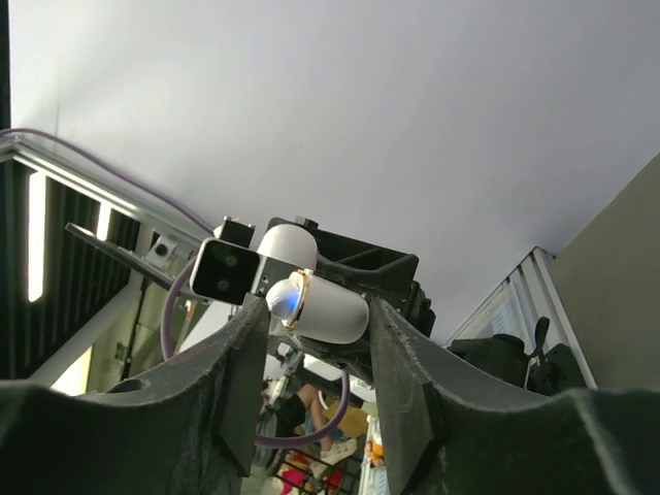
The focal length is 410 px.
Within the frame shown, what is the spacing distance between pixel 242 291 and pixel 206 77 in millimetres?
460

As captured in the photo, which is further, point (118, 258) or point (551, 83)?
point (118, 258)

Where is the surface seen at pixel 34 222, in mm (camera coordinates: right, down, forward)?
(-1850, -179, 2503)

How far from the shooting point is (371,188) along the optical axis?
661mm

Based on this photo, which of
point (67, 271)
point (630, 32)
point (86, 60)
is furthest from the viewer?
point (67, 271)

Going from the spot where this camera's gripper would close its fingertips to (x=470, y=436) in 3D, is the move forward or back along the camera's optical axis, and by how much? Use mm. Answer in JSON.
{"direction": "back", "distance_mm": 99}

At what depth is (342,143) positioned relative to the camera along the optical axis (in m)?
0.632

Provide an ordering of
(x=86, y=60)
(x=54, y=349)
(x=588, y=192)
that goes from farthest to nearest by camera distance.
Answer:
(x=54, y=349)
(x=86, y=60)
(x=588, y=192)

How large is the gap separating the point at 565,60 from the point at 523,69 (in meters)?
0.050

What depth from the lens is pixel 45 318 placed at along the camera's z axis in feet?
10.521

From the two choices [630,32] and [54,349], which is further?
[54,349]

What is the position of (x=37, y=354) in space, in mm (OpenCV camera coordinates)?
(-2397, 848, 3276)

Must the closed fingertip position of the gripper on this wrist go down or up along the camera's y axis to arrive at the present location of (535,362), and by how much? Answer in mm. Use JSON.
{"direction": "down", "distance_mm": 121}

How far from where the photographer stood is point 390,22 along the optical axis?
1.739ft

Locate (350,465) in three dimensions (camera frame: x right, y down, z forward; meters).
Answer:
(0.150, 1.592, 2.975)

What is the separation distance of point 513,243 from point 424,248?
0.142 metres

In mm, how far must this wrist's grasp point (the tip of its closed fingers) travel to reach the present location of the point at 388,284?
49

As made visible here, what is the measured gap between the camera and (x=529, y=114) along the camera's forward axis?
553 mm

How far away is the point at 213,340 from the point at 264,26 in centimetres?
57.9

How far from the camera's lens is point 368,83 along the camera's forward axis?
57.6 cm

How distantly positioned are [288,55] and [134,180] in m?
0.384

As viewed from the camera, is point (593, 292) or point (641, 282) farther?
point (593, 292)

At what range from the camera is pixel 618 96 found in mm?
517

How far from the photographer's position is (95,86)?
2.193 ft

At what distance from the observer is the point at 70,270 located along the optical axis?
10.846ft

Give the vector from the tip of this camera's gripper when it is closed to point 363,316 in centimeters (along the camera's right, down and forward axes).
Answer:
(1.6, 0.4, 0.2)

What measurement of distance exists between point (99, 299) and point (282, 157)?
3958 millimetres
